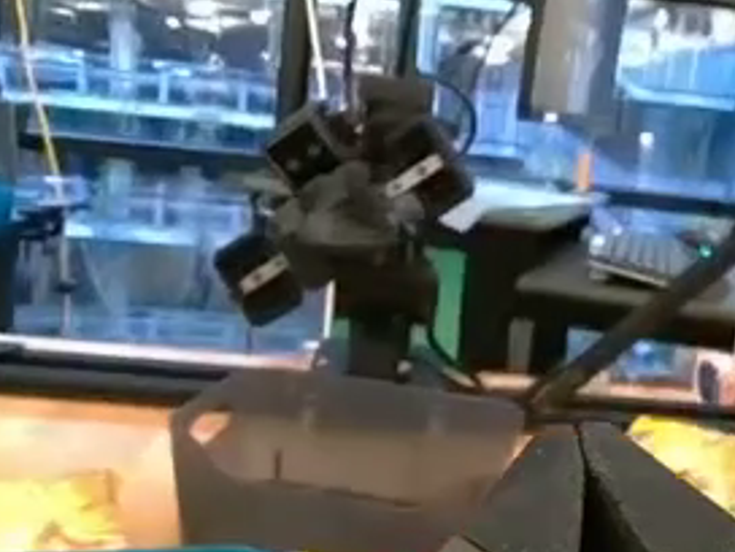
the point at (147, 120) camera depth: 328.7 cm.
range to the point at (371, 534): 49.4 cm.
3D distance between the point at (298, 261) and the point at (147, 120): 287.2 cm.
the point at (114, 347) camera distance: 92.0 cm.
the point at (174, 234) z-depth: 333.9 cm.
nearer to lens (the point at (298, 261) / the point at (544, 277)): The point at (298, 261).
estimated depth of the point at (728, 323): 108.1 cm.
